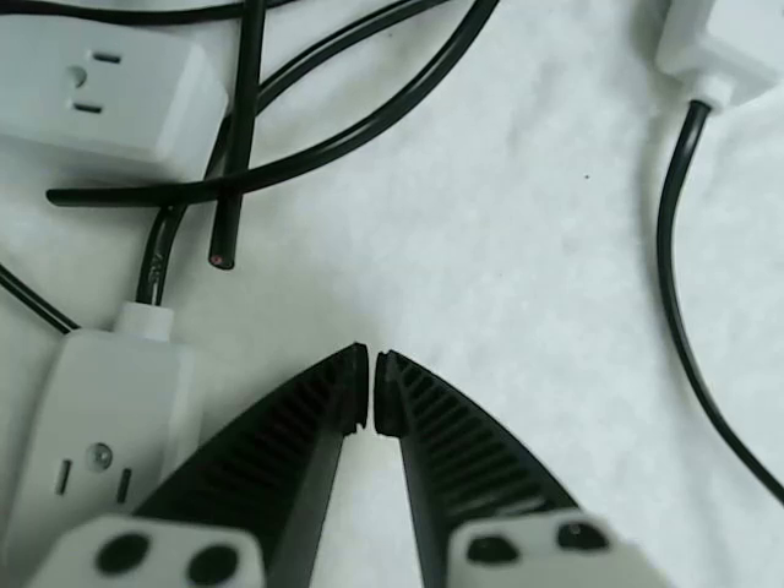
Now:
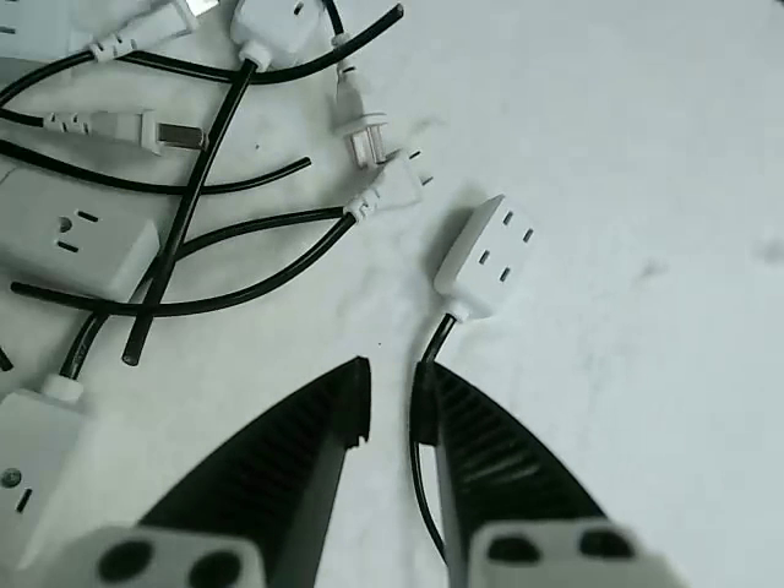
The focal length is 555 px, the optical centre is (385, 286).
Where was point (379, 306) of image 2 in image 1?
[573, 119]
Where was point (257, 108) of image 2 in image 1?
out of view
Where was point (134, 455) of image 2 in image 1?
hidden
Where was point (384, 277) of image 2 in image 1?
[571, 71]
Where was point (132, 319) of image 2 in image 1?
[214, 203]
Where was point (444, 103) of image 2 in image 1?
out of view
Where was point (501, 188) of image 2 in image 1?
out of view
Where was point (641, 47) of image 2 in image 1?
out of view
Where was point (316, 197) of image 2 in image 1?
out of view
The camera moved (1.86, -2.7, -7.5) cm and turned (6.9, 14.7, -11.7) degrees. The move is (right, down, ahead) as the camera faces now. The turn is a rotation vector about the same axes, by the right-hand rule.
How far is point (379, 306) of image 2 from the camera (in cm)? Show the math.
Same point in image 1: (573, 119)
Lens distortion: small
Corrected for the turn = (573, 119) rotated by (-6.9, -14.7, 11.7) degrees = (443, 221)
Disparity in y = 221 - 306 = -85 px
Pixels from centre = 221 - 286 = -65 px
Depth = (focal length · move down - pixels from centre · move ahead) / disparity = (555 · (-2.7) - (-65) · (-7.5)) / (-85) = (-1498.5 - 487.5) / (-85) = -1986 / (-85) = 23.4 cm
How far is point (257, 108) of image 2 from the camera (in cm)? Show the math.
Same point in image 1: out of view, so can't triangulate
Depth by eye ≈ 22.7 cm
